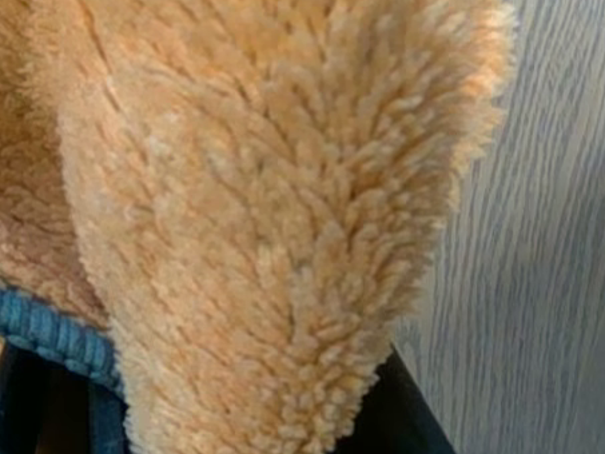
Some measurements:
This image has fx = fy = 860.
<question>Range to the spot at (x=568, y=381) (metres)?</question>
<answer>0.528 metres from the camera.</answer>
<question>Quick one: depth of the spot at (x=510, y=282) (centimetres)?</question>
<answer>49.1 centimetres.</answer>
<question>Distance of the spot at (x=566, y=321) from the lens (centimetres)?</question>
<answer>It's 50.9 centimetres away.</answer>
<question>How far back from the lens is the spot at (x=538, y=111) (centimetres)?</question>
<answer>Roughly 45.2 centimetres.</answer>
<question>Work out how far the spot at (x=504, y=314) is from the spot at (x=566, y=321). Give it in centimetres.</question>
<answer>It comes to 3.6 centimetres.</answer>
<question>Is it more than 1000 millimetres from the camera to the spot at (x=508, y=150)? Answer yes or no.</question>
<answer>no</answer>
